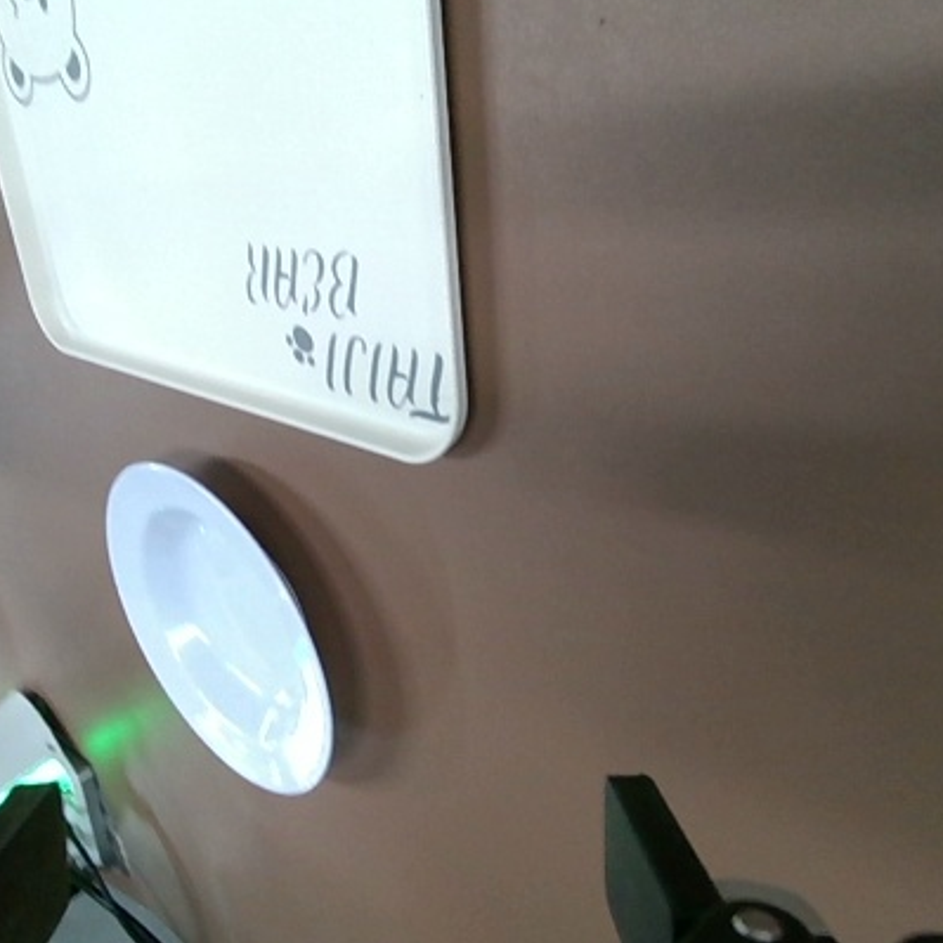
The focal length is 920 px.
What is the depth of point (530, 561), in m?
0.382
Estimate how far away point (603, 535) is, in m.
0.350
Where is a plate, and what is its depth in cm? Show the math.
Position in the image: (211, 608)
Opposite edges: (130, 469), (311, 787)
Size in the image = sqrt((311 - 130)**2 + (787 - 469)**2) = 366 px
Physical size ~ 21.6 cm
Depth = focal length * physical size / size in the image = 920 * 21.6 / 366 = 54.3 cm
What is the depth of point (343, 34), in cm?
34.7
